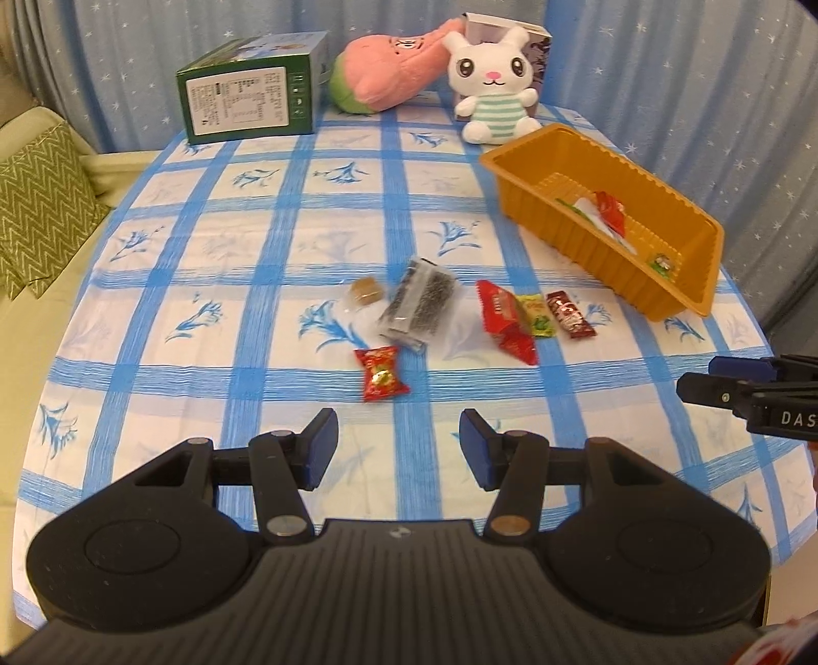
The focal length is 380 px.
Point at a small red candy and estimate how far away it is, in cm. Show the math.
Position in the image: (382, 382)
Edges: (378, 348), (387, 397)
Apparent size = √((387 - 378)² + (397 - 348)²) = 50 px
True size ≈ 3.6 cm
Distance from the camera = focal length × true size / apparent size = 380 × 3.6 / 50 = 27.4 cm
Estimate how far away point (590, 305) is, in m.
0.33
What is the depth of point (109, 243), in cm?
33.8
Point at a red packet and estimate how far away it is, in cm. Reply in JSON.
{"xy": [504, 317], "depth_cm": 26.5}
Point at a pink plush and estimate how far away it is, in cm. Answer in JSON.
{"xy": [379, 72], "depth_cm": 47.3}
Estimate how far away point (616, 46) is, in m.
0.55
